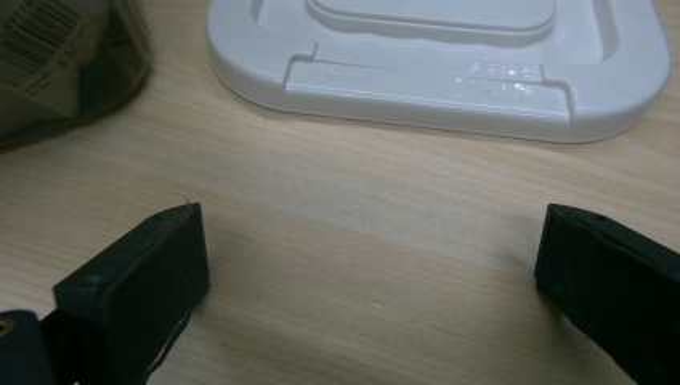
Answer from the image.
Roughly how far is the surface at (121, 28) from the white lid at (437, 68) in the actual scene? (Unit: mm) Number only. 107
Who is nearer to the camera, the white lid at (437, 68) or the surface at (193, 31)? white lid at (437, 68)
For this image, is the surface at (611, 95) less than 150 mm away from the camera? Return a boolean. True
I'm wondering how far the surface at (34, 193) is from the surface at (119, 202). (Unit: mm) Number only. 29
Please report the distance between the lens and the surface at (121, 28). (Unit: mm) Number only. 114
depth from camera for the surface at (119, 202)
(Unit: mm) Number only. 109
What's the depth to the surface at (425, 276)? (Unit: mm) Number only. 97
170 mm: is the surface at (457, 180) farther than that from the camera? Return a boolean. False
